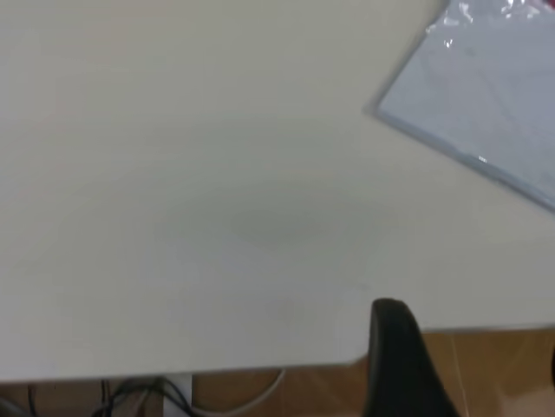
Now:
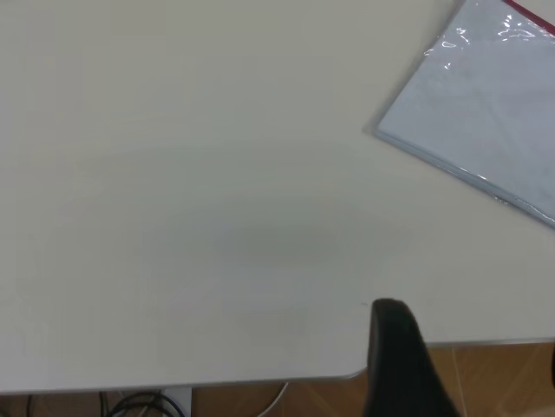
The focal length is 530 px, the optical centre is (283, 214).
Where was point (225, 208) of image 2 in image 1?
[223, 193]
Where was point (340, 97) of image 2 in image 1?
[339, 78]
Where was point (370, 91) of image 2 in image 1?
[370, 71]
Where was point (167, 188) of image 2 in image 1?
[164, 173]
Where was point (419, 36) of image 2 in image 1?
[420, 13]
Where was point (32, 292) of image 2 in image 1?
[30, 280]
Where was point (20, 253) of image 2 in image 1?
[16, 240]
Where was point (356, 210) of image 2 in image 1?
[356, 194]
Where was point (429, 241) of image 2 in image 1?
[430, 224]
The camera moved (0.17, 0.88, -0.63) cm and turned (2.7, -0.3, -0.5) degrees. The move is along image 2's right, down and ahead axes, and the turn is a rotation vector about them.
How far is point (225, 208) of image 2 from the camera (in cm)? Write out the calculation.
Same point in image 1: (223, 193)
Lens distortion: small
With the camera's turn undone = (223, 193) rotated by (-2.7, 0.3, 0.5) degrees = (226, 217)
Shift in y = 217 - 208 = 9 px, too small to triangulate
Depth by eye: about 51.9 cm
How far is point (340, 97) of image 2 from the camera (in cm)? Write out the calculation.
Same point in image 1: (339, 78)
Lens distortion: small
With the camera's turn undone = (339, 78) rotated by (-2.7, 0.3, 0.5) degrees = (342, 105)
Shift in y = 105 - 97 = 8 px, too small to triangulate
Depth by eye: about 57.9 cm
